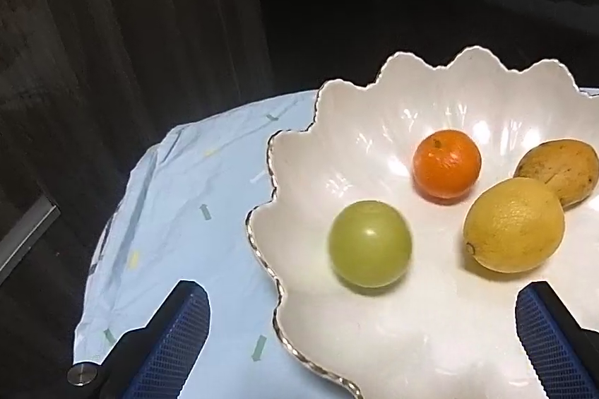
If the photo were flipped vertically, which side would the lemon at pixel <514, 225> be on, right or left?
right
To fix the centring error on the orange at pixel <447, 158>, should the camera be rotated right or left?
right
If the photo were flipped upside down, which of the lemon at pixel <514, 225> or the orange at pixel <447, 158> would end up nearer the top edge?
the lemon
